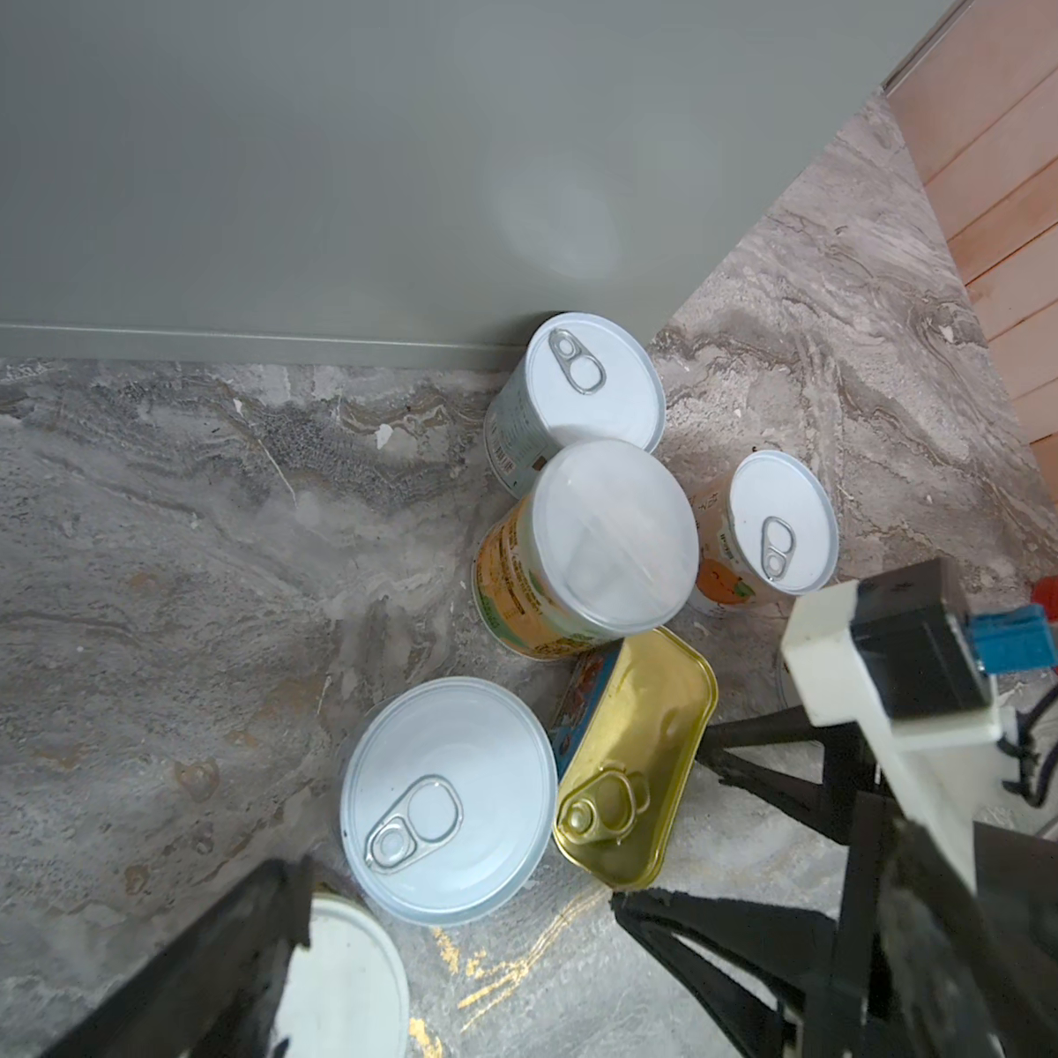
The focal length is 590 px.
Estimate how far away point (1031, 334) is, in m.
0.644
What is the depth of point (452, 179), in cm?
20.5
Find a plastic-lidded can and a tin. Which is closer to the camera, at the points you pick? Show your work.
Plastic-lidded can: pixel (590, 556), depth ~ 22.7 cm
Tin: pixel (766, 519), depth ~ 30.9 cm
Depths: 22.7 < 30.9
Closer to the camera: plastic-lidded can
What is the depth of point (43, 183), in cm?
17.3
